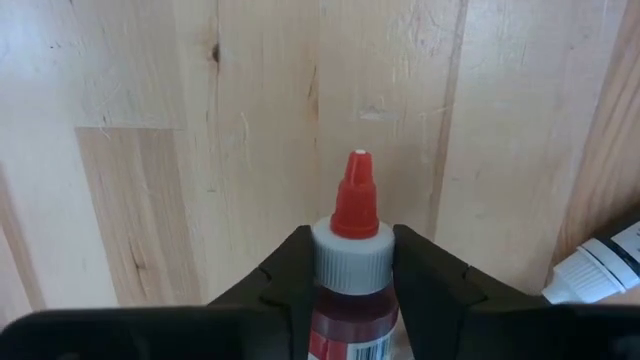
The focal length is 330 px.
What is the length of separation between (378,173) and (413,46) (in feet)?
0.138

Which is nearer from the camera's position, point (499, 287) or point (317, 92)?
point (499, 287)

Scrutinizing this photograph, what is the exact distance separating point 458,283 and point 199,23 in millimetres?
104

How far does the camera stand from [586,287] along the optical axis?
10.6cm

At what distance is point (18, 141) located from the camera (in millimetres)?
122

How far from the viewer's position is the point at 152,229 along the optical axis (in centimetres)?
13.0

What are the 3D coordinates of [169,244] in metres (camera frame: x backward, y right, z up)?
(-0.131, -0.062, -0.025)

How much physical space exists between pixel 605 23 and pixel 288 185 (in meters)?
0.108

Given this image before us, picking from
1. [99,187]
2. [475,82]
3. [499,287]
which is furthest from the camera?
[99,187]

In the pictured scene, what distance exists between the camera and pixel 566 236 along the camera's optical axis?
0.116 meters

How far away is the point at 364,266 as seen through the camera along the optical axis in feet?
0.302

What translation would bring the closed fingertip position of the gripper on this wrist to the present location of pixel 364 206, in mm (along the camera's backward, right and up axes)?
(14, 2, 11)

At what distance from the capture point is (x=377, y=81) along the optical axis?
4.09 inches

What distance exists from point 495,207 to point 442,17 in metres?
0.066

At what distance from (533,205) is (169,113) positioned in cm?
13.2

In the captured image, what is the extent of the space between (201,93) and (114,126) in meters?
0.036

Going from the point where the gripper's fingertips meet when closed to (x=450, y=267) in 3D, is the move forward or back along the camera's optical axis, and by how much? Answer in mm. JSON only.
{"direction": "back", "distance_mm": 36}

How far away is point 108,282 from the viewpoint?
14.1cm

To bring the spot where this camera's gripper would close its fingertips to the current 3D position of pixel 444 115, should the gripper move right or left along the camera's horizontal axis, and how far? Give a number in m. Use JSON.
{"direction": "right", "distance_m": 0.030}

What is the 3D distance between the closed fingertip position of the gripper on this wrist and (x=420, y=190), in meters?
0.030

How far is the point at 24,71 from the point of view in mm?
112

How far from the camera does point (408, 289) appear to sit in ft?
0.280

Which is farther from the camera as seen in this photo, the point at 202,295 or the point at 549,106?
the point at 202,295

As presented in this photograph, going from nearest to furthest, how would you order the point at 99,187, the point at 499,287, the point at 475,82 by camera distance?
the point at 499,287 < the point at 475,82 < the point at 99,187

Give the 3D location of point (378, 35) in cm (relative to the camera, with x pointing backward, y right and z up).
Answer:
(-9.9, 1.8, 4.5)

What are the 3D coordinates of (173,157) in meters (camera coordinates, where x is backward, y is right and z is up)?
(-0.119, -0.054, 0.009)
